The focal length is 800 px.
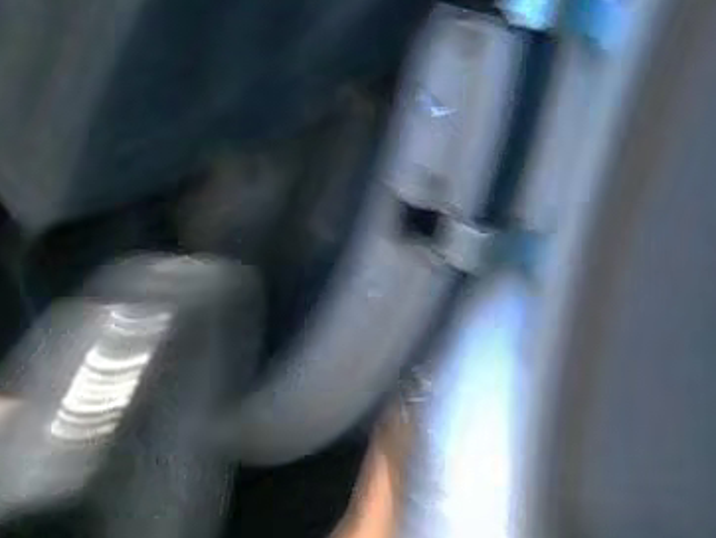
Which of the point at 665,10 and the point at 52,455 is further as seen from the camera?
the point at 665,10

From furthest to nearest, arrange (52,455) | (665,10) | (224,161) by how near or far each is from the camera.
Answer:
(224,161) > (665,10) > (52,455)

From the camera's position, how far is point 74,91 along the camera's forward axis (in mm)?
283

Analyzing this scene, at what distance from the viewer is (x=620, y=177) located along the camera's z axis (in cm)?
23.5

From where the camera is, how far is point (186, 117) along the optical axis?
27.5 centimetres

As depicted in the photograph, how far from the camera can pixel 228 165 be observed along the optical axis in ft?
0.929

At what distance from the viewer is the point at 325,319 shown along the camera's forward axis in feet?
0.976

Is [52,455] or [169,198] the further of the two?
[169,198]

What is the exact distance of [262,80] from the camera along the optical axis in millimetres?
269

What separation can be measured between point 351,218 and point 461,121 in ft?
0.179

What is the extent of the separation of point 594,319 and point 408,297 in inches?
2.62

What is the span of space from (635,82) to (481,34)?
49mm

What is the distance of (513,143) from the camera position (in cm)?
25.4

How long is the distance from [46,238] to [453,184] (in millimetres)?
149

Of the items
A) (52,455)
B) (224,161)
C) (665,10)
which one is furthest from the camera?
(224,161)

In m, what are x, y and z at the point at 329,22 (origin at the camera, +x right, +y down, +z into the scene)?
(-0.009, -0.079, 0.258)

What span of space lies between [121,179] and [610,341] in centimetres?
17.3

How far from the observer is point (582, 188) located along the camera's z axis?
0.240 metres

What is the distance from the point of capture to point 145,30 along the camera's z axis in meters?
0.265

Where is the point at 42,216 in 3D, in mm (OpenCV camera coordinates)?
(-111, -18, 293)

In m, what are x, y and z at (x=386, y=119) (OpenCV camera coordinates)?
(0.010, -0.050, 0.269)

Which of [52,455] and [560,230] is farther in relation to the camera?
[560,230]

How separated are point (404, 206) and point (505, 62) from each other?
5.9 centimetres
